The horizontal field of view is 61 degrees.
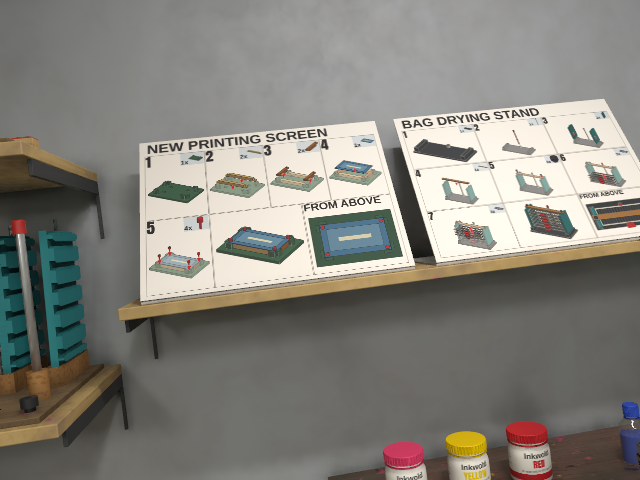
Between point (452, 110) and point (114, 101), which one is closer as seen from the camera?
point (114, 101)

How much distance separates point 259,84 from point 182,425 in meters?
0.653

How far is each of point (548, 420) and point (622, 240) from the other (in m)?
0.416

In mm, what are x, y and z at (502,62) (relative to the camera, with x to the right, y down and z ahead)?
(363, -354, 1092)

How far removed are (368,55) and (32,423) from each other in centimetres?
82.9

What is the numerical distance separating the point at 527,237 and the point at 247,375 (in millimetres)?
558

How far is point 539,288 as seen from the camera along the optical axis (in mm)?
1101

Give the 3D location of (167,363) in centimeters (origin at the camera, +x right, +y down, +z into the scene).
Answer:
(-28.2, 22.8, 101.3)

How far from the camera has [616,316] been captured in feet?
3.679

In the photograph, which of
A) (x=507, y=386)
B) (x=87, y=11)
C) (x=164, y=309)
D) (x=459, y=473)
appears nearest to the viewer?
(x=164, y=309)

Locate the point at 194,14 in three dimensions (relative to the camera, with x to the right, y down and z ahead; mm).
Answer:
(-233, -419, 1019)

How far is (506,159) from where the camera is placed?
972mm

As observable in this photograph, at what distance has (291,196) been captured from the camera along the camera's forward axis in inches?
35.91

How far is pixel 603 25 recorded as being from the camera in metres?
1.118

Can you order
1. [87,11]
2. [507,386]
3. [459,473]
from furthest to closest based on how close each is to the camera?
[507,386], [87,11], [459,473]

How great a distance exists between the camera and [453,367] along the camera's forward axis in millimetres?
1079

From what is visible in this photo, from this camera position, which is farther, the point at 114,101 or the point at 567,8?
the point at 567,8

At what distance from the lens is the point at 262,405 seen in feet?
3.392

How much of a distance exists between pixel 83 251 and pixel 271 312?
0.359 meters

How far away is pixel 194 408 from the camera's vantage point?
3.342ft

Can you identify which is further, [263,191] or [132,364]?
[132,364]

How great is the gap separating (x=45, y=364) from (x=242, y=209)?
44.4 cm

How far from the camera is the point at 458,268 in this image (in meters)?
0.850
